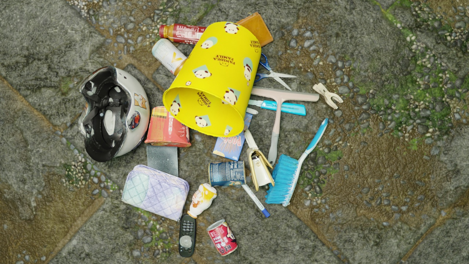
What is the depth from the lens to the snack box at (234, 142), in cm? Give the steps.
Edge pixels: (246, 113), (230, 159)
Actual size across the line of sight ≈ 15.6 cm
Size in the image = sqrt((246 - 230)^2 + (159 - 113)^2) = 49 px
Focal length ≈ 340 px
Depth = focal length * actual size / size in the image = 340 * 15.6 / 49 = 108.2 cm
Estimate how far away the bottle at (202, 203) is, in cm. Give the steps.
Edge pixels: (211, 186), (190, 216)
Actual size across the line of sight ≈ 11.4 cm
Size in the image = sqrt((211 - 190)^2 + (216 - 186)^2) = 37 px
Depth = focal length * actual size / size in the image = 340 * 11.4 / 37 = 104.8 cm
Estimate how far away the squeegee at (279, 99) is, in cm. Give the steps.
Edge pixels: (273, 88), (273, 164)
Actual size across the line of sight ≈ 23.7 cm
Size in the image = 164 - 88 = 76 px
Depth = focal length * actual size / size in the image = 340 * 23.7 / 76 = 106.0 cm
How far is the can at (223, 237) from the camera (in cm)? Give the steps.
Edge pixels: (214, 222), (231, 253)
Actual size across the line of sight ≈ 10.8 cm
Size in the image = sqrt((231 - 214)^2 + (253 - 222)^2) = 35 px
Depth = focal length * actual size / size in the image = 340 * 10.8 / 35 = 104.9 cm
